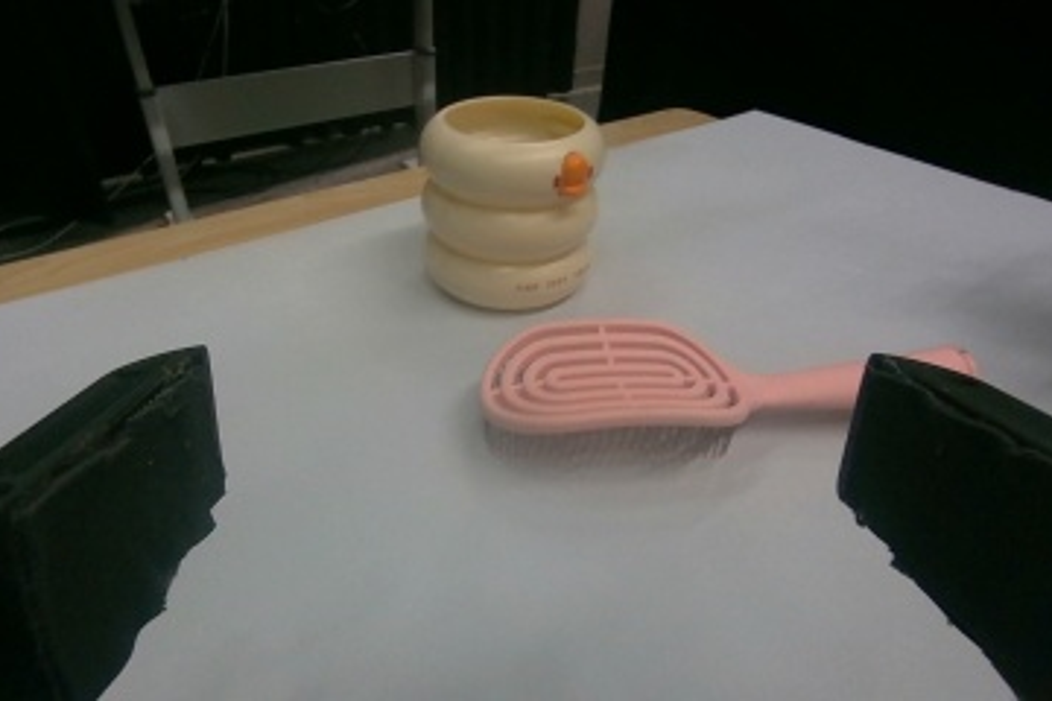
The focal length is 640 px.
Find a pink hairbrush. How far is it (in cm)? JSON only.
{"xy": [591, 375], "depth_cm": 28.2}
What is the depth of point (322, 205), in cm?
52.1
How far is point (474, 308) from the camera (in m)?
0.377
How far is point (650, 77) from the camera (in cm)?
134.1
